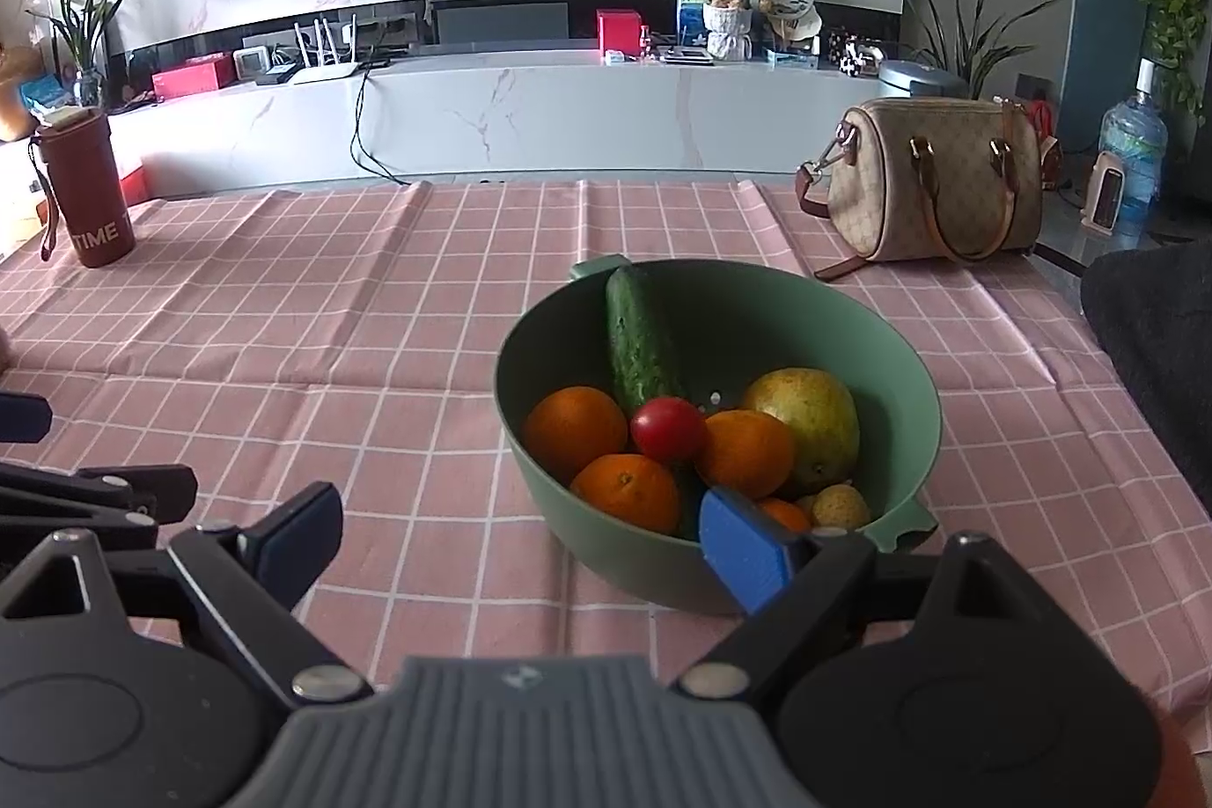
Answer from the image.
Operator: Give your best guess for how wide the red tomato seen at 668,430 is.
Robot: 1.2 inches
Operator: Please tell me whether the handbag seen at 935,179 or the yellow-green pear-looking fruit seen at 811,417 is farther from the camera.
Robot: The handbag
Operator: What is the direct line distance between the maroon tumbler seen at 90,188 and the green bowl seen at 596,554?
Robot: 23.4 inches
Operator: Give me the direct distance from the yellow-green pear-looking fruit seen at 811,417 to the cucumber seen at 637,342.
Robot: 3.4 inches
Operator: Tell me the distance between the camera and the green bowl seen at 596,554.
Robot: 9.0 inches
Operator: How long would a straight line from the red tomato seen at 668,430 to the handbag seen at 935,179 be?
Robot: 14.6 inches
